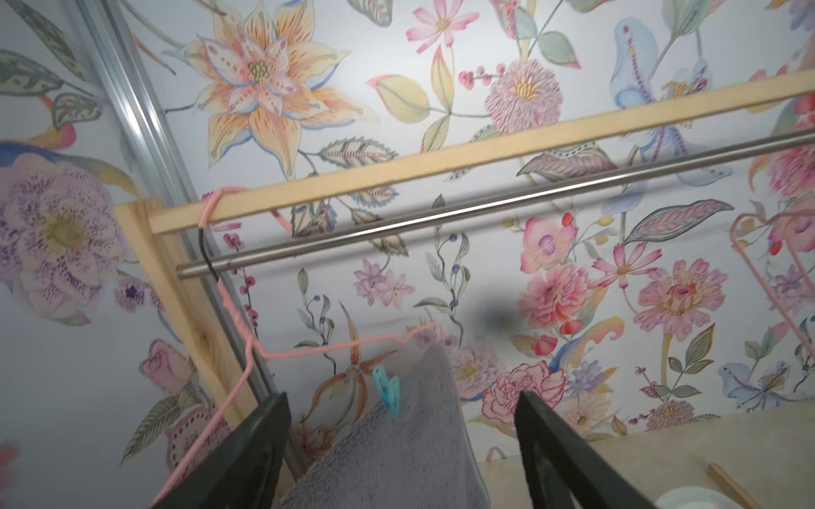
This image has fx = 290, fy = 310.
How far to the side of the end effector does the teal clothespin lie, in metres? Format: JSON Use signs: + is left.
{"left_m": 0.017}
how much distance between gripper fingers and the grey terry towel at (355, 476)
Answer in metres. Format: JSON
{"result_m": 0.217}
How far forward until the jaws are level with the teal clothespin, in metres? Format: JSON
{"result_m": 0.132}
